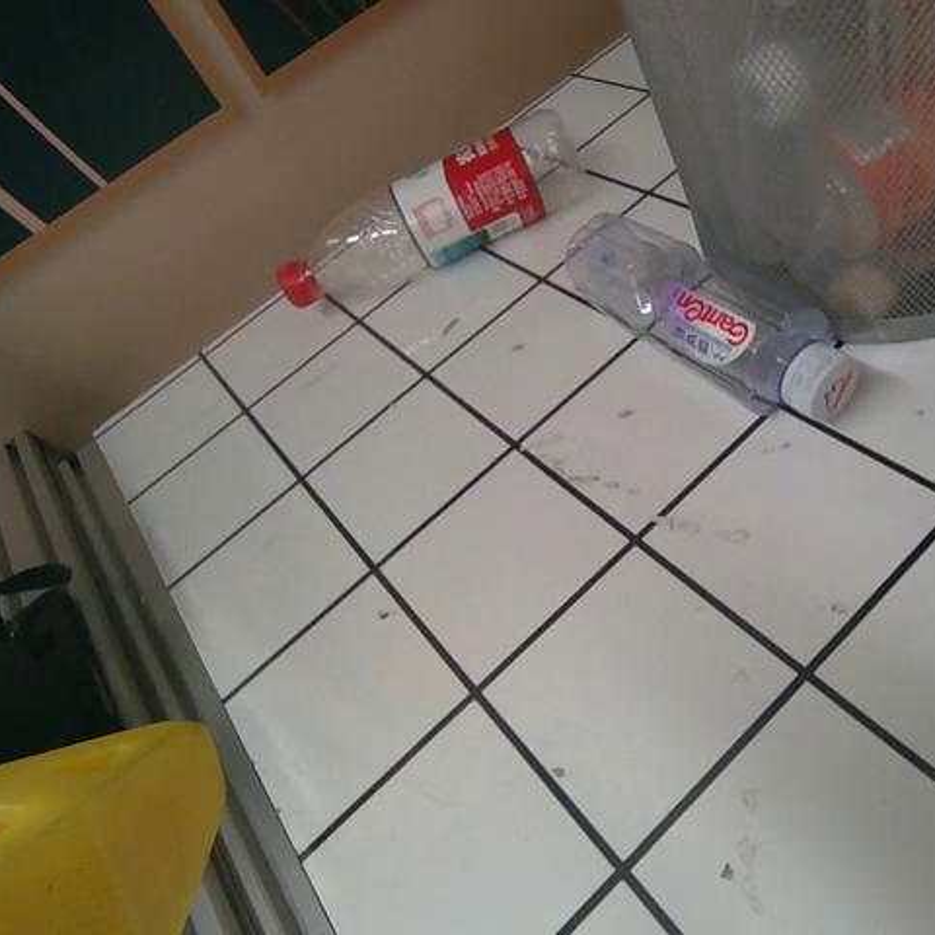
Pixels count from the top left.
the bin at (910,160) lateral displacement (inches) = right by 5.1
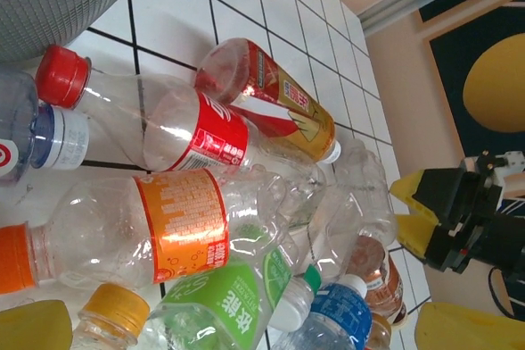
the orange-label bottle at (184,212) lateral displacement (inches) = left by 1.1
